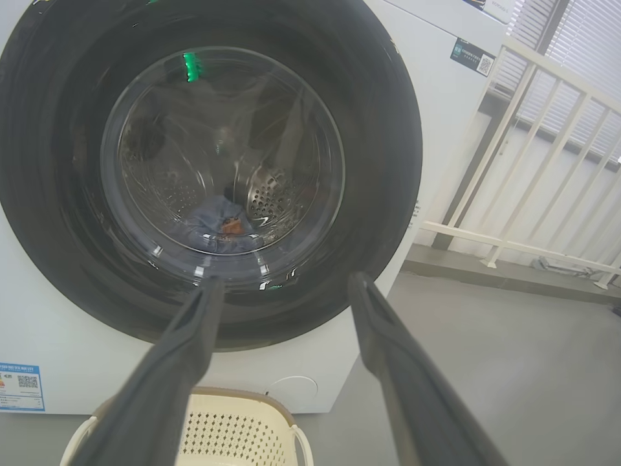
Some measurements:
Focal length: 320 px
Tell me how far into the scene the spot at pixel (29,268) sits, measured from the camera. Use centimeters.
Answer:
33.0 centimeters from the camera.
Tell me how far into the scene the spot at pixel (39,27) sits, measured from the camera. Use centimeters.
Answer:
23.0 centimeters from the camera.
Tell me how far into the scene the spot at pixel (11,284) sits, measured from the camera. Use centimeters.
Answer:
33.4 centimeters from the camera.
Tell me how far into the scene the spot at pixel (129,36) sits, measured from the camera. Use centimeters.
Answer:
26.3 centimeters from the camera.
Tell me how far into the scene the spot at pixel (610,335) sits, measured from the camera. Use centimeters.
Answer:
127.6 centimeters from the camera.
